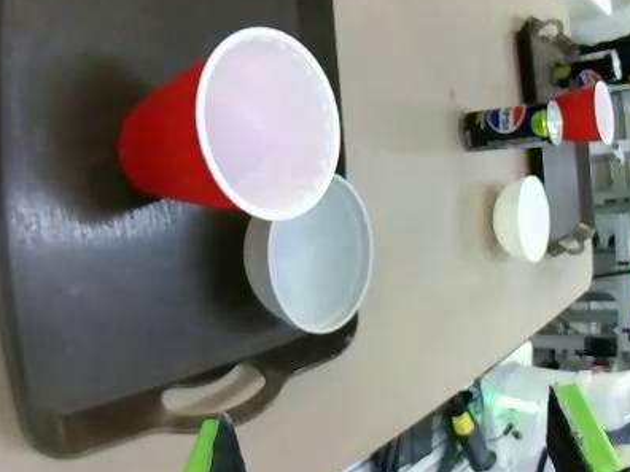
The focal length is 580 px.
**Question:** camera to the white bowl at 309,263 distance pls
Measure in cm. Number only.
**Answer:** 44.2

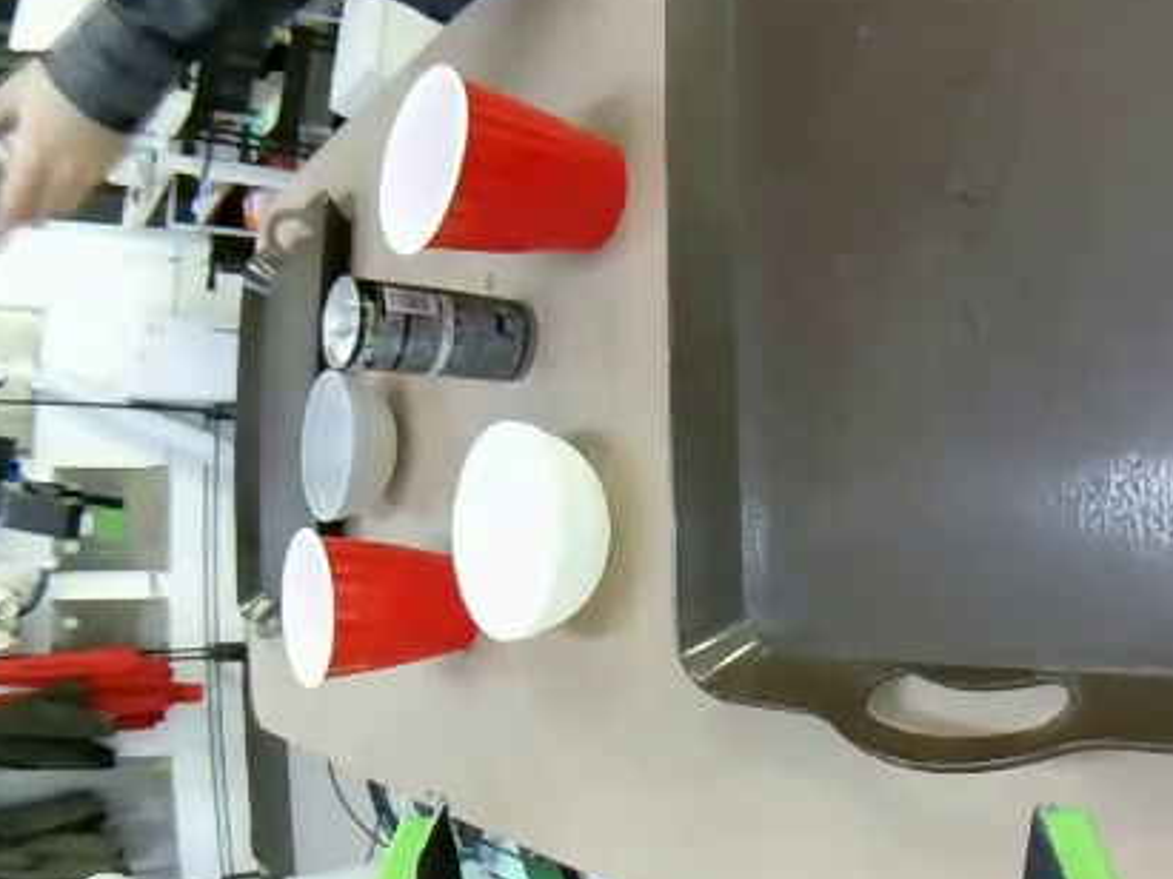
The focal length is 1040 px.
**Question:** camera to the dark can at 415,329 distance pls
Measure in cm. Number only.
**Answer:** 54.6

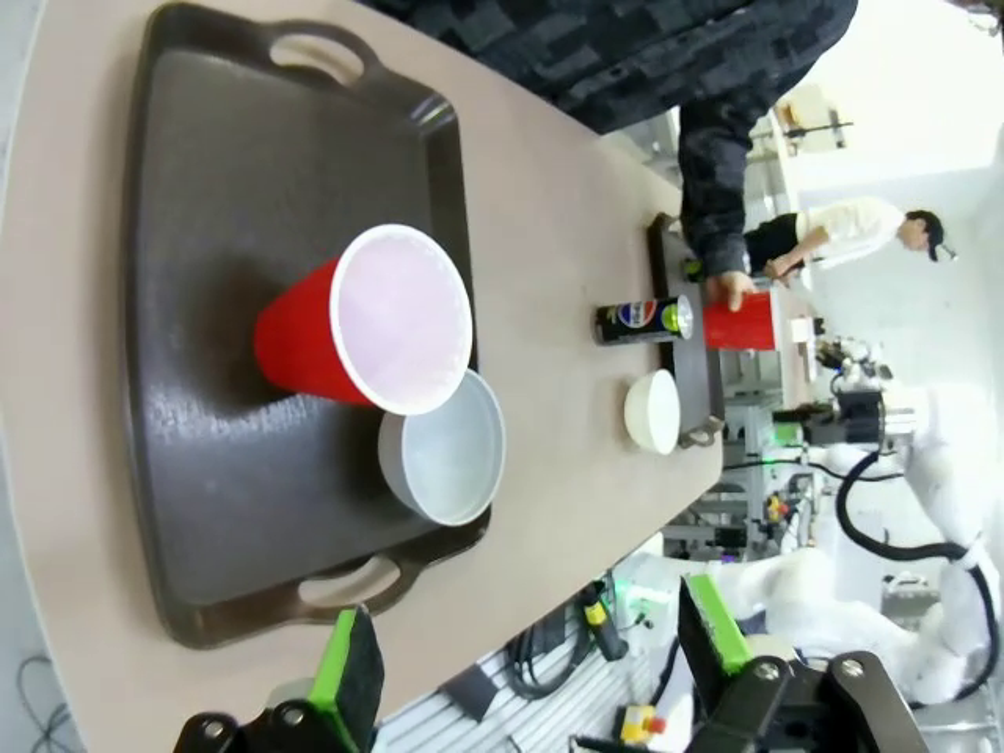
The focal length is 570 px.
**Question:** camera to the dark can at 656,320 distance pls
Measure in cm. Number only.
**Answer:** 65.7

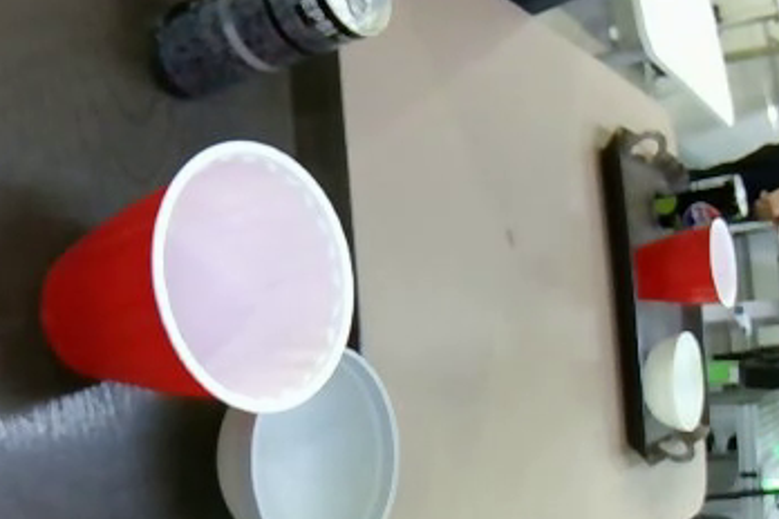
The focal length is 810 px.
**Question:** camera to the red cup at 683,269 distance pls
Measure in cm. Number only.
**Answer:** 87.7

